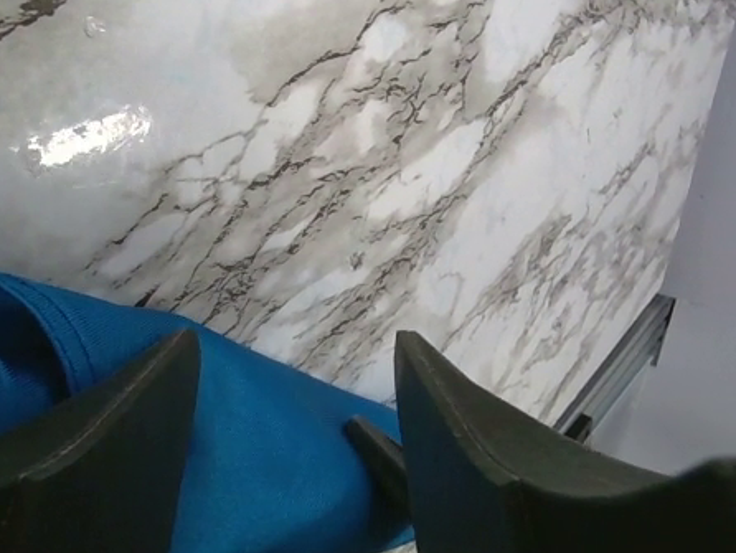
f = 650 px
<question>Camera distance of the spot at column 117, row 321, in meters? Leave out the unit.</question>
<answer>0.137</answer>
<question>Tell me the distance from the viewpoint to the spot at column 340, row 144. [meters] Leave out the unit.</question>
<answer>0.194</answer>
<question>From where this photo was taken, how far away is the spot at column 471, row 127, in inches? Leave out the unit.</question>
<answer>10.0</answer>
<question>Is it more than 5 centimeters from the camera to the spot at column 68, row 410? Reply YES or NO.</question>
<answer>YES</answer>
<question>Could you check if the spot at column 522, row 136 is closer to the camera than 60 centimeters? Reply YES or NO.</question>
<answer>YES</answer>
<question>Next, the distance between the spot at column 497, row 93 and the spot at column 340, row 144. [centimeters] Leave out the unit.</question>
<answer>9.6</answer>
